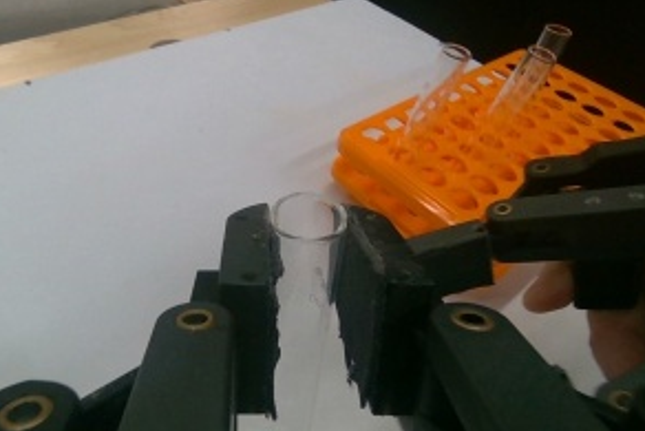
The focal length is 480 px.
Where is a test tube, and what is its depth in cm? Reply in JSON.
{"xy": [447, 69], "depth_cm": 24.9}
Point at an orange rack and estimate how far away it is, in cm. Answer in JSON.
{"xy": [434, 186], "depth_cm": 27.6}
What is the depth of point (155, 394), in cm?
6.0
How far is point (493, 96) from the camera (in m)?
0.351
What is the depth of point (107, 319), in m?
0.248
